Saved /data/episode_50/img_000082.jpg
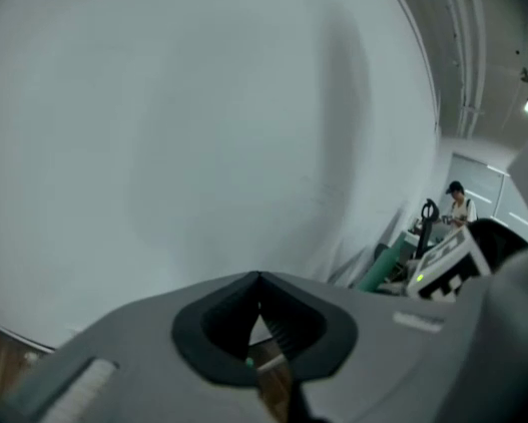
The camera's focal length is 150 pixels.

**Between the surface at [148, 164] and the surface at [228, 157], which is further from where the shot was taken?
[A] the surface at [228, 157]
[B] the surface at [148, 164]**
[A]

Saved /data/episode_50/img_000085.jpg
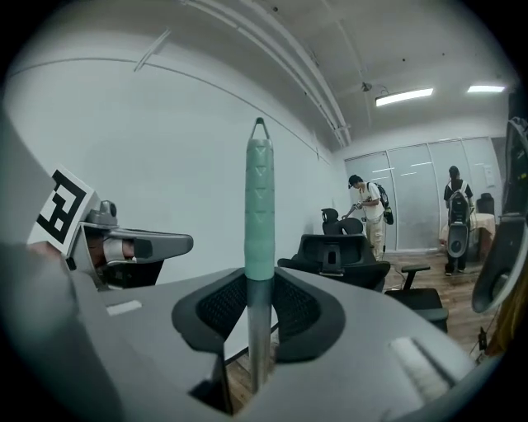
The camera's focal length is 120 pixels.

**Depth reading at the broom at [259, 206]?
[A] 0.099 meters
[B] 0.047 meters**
[A]

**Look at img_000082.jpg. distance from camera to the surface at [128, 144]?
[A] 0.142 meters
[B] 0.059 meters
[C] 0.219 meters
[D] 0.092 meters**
[A]

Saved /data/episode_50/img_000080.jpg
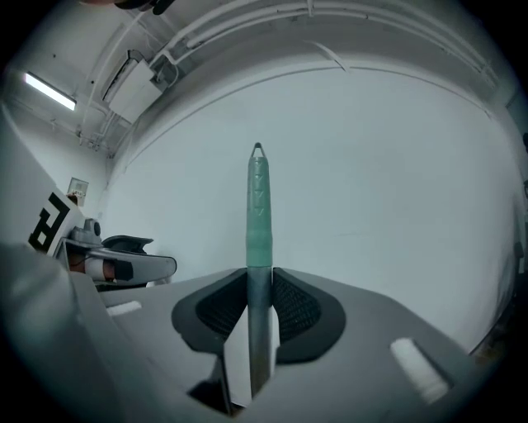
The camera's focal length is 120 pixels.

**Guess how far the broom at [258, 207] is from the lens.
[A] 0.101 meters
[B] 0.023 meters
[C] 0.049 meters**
[A]

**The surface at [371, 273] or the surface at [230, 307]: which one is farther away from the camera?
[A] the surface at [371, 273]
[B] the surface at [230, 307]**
[A]

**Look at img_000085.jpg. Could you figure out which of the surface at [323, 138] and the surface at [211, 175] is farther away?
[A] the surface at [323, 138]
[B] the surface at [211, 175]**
[A]

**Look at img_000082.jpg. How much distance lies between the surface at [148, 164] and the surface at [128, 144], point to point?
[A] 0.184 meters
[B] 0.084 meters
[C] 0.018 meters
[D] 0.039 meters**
[D]

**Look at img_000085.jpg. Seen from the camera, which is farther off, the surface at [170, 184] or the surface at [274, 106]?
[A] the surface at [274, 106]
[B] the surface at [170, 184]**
[A]

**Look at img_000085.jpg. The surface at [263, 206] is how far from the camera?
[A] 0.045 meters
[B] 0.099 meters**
[B]

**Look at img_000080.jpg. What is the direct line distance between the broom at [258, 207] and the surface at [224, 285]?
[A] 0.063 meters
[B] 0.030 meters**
[A]

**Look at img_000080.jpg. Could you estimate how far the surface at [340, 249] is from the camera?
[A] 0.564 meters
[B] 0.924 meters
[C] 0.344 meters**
[C]

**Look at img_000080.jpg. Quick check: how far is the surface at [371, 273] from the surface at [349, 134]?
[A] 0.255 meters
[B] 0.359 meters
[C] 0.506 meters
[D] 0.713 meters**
[C]

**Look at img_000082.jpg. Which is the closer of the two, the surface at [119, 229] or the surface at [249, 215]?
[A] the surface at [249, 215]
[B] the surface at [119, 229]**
[B]

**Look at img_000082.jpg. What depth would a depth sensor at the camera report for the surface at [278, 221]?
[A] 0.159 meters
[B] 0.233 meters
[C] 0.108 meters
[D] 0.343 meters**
[D]

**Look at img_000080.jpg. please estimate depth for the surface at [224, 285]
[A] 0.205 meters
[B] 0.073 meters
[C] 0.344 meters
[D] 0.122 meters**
[B]

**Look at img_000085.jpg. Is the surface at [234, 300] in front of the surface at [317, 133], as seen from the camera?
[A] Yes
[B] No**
[A]

